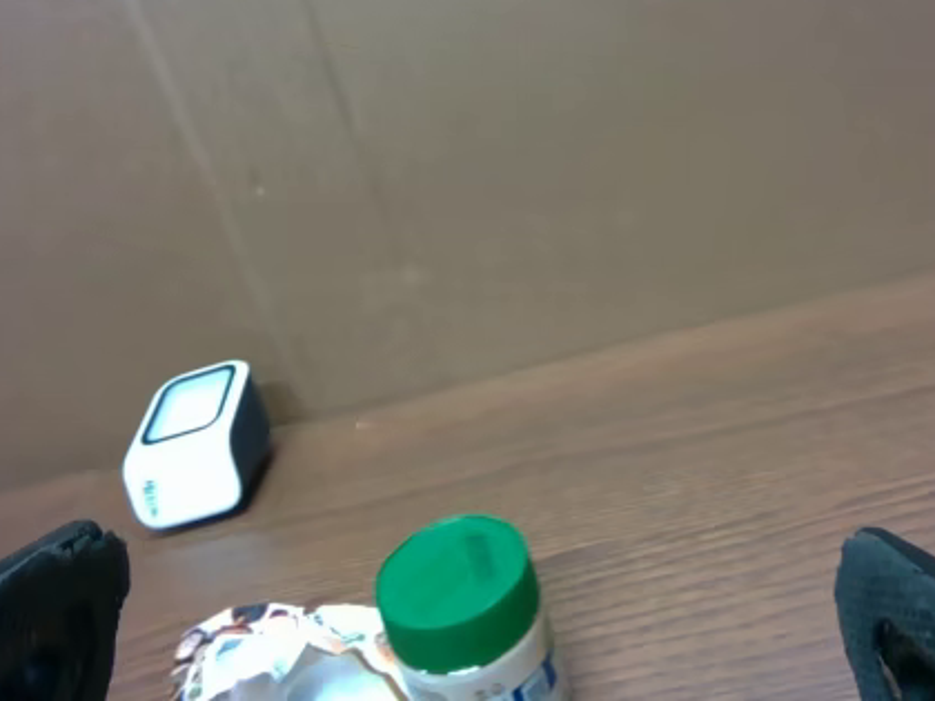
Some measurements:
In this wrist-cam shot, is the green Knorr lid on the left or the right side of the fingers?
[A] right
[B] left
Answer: B
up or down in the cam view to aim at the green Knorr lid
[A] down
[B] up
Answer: A
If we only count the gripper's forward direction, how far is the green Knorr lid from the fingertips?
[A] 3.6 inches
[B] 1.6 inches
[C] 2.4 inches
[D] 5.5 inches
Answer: D
